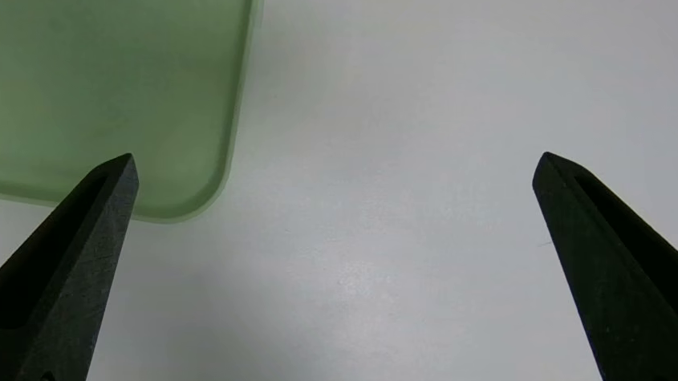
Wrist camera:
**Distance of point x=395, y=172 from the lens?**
roughly 302 mm

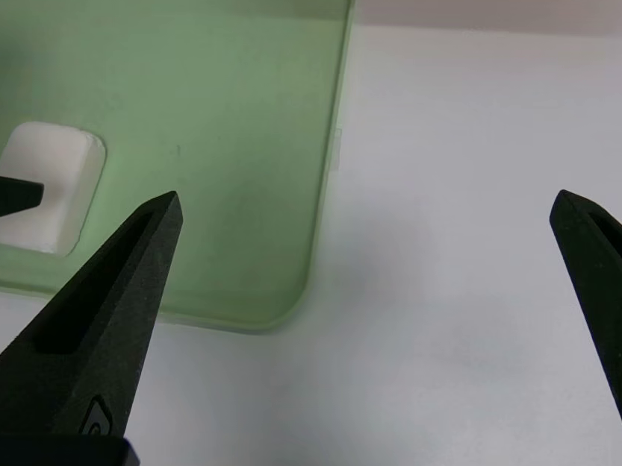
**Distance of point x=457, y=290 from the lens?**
roughly 293 mm

